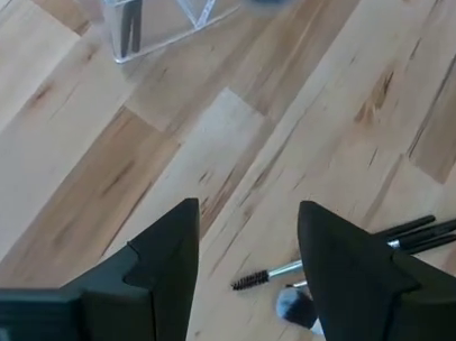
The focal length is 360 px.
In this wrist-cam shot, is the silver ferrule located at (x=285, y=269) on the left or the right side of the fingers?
It's right for the silver ferrule located at (x=285, y=269).
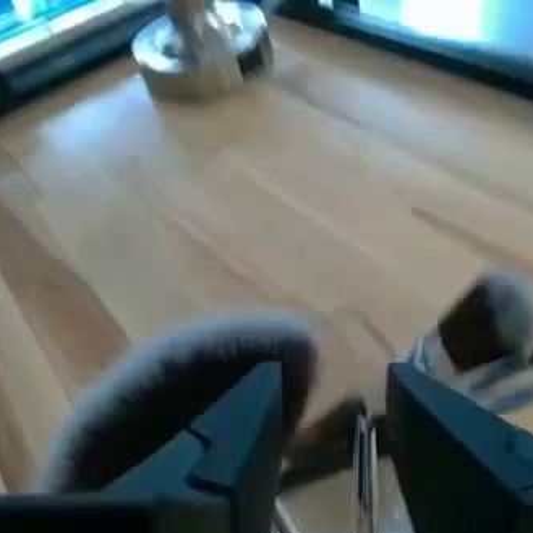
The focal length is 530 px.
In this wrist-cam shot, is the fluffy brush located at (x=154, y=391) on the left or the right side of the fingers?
It's left for the fluffy brush located at (x=154, y=391).
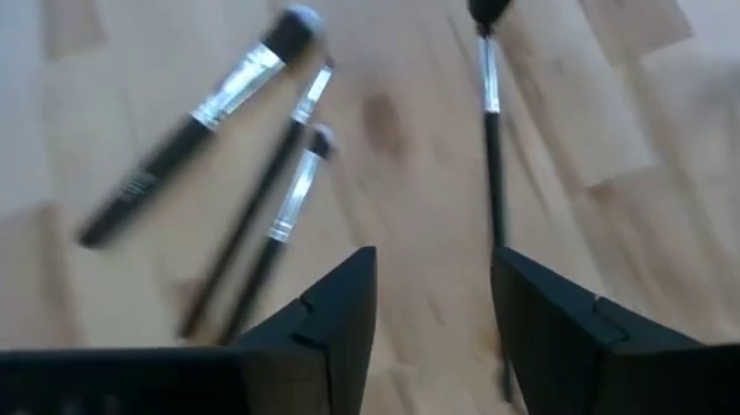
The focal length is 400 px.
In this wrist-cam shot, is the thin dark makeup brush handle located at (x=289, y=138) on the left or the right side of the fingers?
It's left for the thin dark makeup brush handle located at (x=289, y=138).
